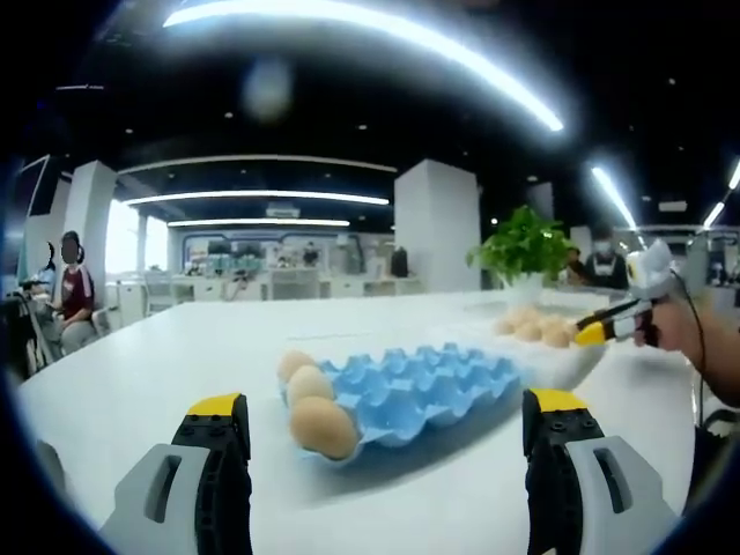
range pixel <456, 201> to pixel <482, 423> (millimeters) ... 3777
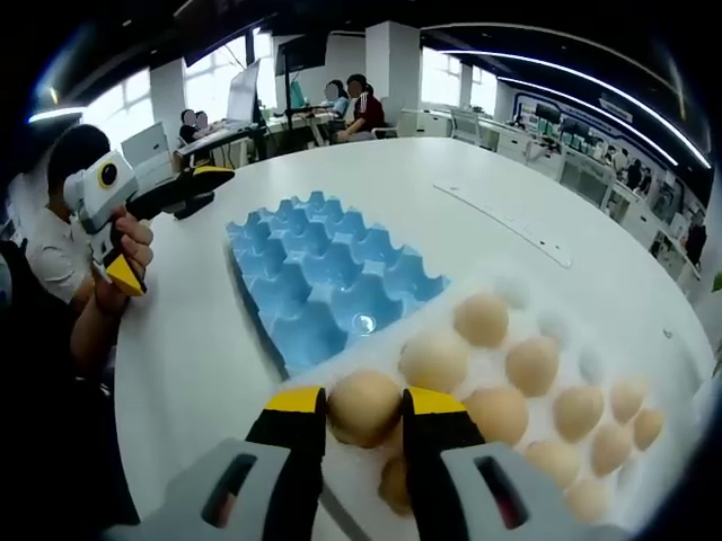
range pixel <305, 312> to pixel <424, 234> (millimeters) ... 197
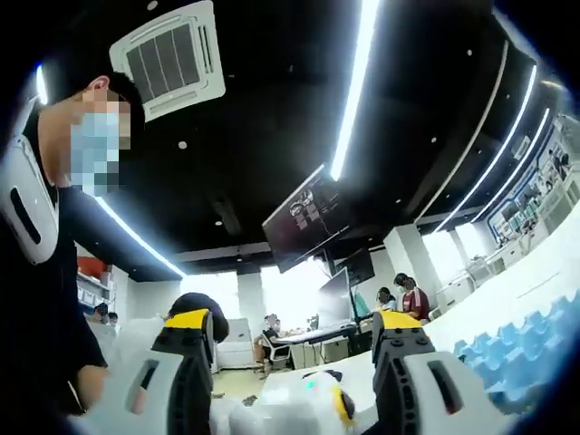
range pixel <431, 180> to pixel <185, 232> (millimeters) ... 4772
